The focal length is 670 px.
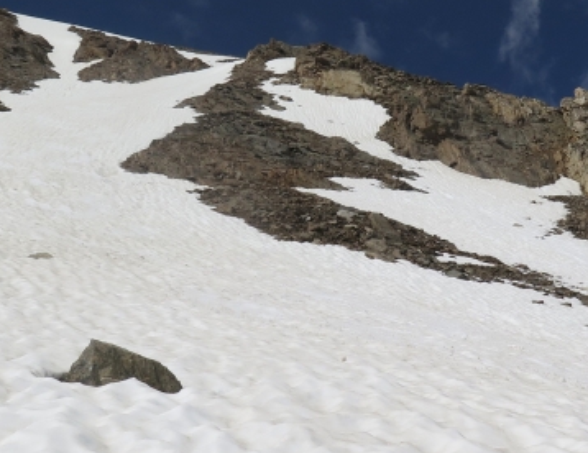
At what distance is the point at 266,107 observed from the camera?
4345cm

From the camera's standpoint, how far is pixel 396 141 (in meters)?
39.1

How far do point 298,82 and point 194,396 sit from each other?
1759 inches

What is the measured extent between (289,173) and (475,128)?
46.1 ft

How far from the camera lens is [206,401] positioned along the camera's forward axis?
655cm

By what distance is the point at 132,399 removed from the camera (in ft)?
20.6

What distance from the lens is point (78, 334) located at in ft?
29.4

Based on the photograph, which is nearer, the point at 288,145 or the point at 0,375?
the point at 0,375

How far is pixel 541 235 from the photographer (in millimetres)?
27479

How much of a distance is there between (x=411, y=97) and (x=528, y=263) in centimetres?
2049

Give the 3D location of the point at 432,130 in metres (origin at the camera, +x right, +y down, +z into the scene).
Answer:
(8.24, -5.64, 39.09)

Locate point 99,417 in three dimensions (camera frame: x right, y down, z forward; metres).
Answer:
(-1.63, 1.62, 5.75)

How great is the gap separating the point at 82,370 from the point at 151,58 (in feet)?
185

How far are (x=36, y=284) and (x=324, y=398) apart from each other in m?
7.28

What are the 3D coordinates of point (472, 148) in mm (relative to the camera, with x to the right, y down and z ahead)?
(10386, -4510, 38216)

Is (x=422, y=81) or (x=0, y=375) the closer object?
(x=0, y=375)

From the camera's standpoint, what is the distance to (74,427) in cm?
541

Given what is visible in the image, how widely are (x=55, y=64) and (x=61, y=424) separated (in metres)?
60.9

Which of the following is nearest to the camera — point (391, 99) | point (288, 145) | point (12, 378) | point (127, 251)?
point (12, 378)

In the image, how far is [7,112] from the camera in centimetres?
3957

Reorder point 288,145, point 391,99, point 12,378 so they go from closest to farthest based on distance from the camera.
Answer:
point 12,378 → point 288,145 → point 391,99

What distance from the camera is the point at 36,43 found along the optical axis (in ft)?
211
